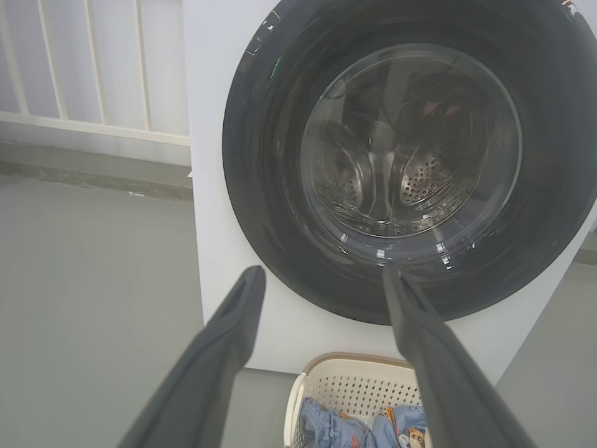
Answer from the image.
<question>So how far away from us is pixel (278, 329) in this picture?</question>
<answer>55.9 centimetres</answer>
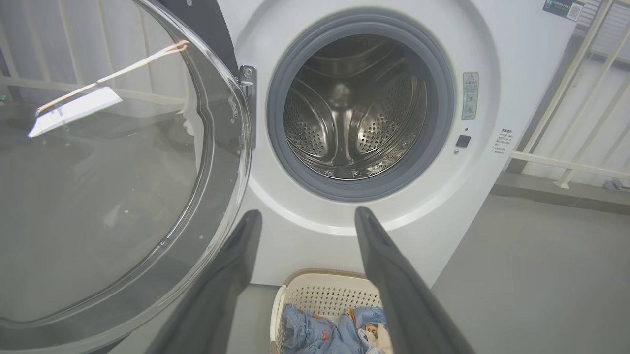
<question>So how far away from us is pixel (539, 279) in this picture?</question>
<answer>81.9 centimetres</answer>
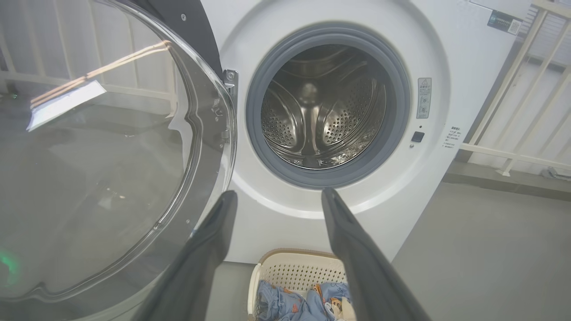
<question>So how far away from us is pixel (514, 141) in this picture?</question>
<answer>134.6 centimetres</answer>
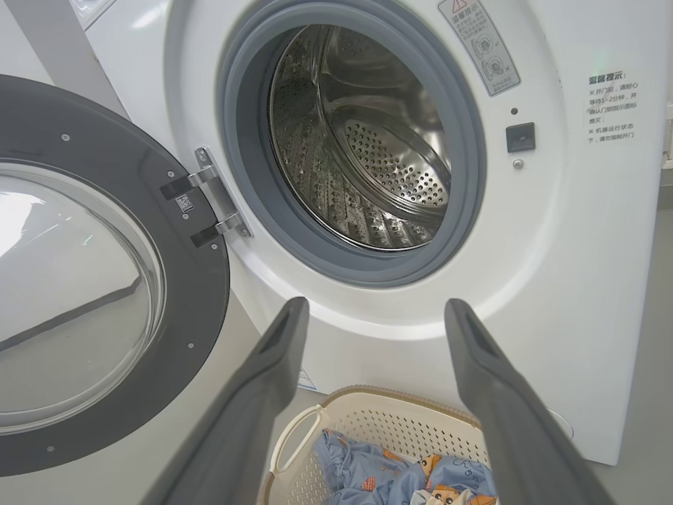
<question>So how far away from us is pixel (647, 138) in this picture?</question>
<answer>22.4 centimetres</answer>
